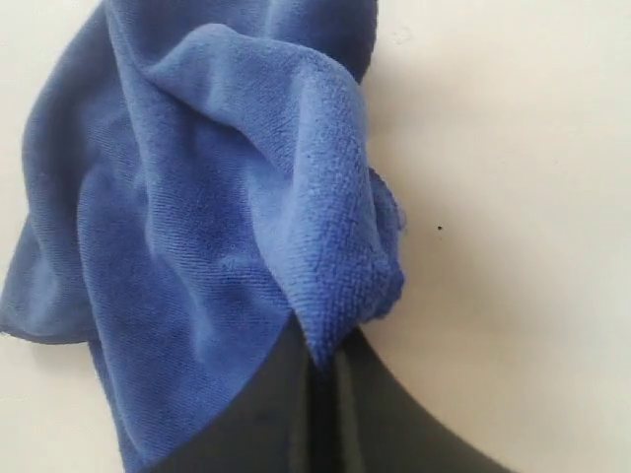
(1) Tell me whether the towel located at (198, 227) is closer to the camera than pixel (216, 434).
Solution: No
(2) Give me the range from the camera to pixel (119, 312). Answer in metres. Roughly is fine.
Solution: 0.20
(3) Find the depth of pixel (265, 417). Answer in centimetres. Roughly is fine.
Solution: 7
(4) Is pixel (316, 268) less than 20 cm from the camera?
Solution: Yes
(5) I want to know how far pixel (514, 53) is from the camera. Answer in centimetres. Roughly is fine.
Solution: 18
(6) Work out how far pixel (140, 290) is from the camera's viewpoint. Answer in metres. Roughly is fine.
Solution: 0.21
